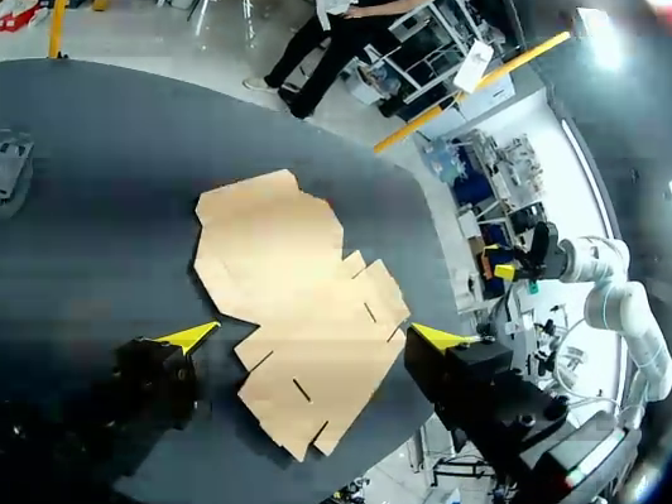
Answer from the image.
Depth reading at the point at (455, 244), in centimeters? 329.3 cm.
Using depth, how far is the point at (492, 43) from the point at (282, 110), in centimeters? 313.0 cm.
Roughly how far is the point at (388, 385) from the point at (346, 303) in the actual scene, in centimeters? 18.3 cm.
Depth to the point at (346, 303), please. Report lengths in centimeters. 42.5 cm.
